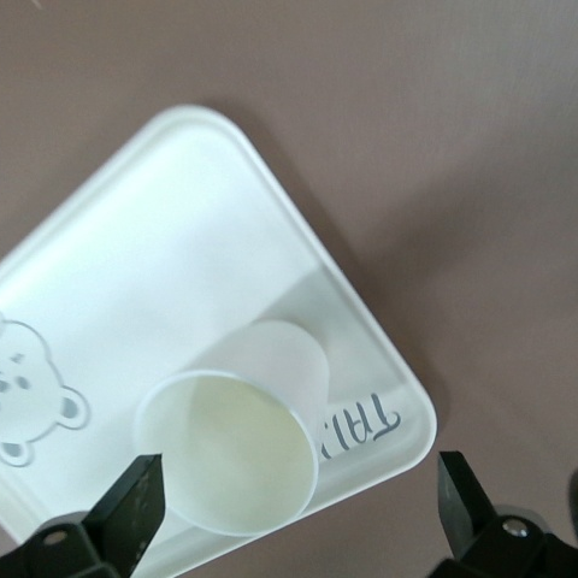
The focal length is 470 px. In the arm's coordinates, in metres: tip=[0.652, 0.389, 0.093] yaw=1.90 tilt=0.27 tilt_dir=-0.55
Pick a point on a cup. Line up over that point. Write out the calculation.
Cup: at (265, 372)
Spot straight below the gripper: (311, 435)
Offset right in the image ≈ -0.019 m
Offset up in the image ≈ 0.021 m
Image right, in the arm's axes = (cos(yaw), sin(yaw)) = (cos(1.90), sin(1.90)) = (-0.323, 0.946)
Image up, in the arm's axes = (-sin(yaw), cos(yaw)) = (-0.946, -0.323)
Move = offset right × image right + offset up × image up = -0.019 × (-0.323, 0.946) + 0.021 × (-0.946, -0.323) = (-0.014, -0.025) m
Target = tip + move = (0.652, 0.389) + (-0.014, -0.025) = (0.638, 0.364) m
Length of the move = √((-0.014)² + (-0.025)²) = 0.029 m
Lined up already (within 0.02 m)? 0.029 ≥ 0.02, so no
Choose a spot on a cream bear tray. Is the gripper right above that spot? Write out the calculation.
Cream bear tray: at (182, 243)
Spot straight below the gripper: (311, 435)
Offset right in the image ≈ -0.086 m
Offset up in the image ≈ 0.058 m
Image right, in the arm's axes = (cos(yaw), sin(yaw)) = (cos(1.90), sin(1.90)) = (-0.323, 0.946)
Image up, in the arm's axes = (-sin(yaw), cos(yaw)) = (-0.946, -0.323)
Move = offset right × image right + offset up × image up = -0.086 × (-0.323, 0.946) + 0.058 × (-0.946, -0.323) = (-0.027, -0.100) m
Target = tip + move = (0.652, 0.389) + (-0.027, -0.100) = (0.625, 0.289) m
Length of the move = √((-0.027)² + (-0.100)²) = 0.104 m
Lined up (within 0.02 m)? 0.104 ≥ 0.02, so no
